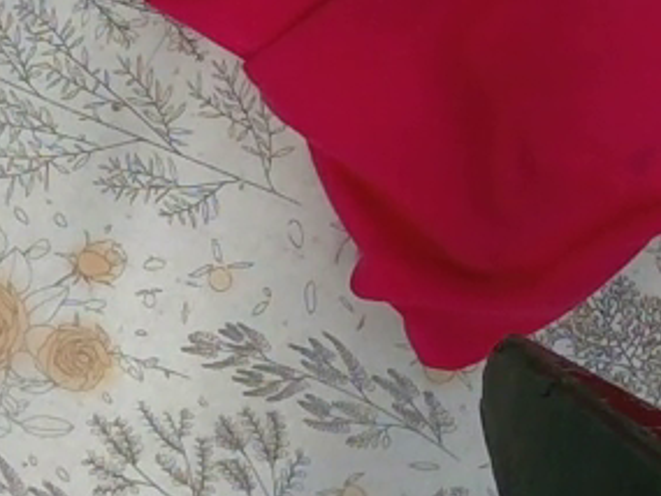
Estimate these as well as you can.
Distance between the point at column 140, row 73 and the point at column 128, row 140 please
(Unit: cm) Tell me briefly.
Best guess: 2.6 cm.
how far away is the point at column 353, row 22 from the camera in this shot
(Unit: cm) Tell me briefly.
I'd say 33.4 cm.
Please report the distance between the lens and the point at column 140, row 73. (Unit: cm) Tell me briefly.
About 36.9 cm.
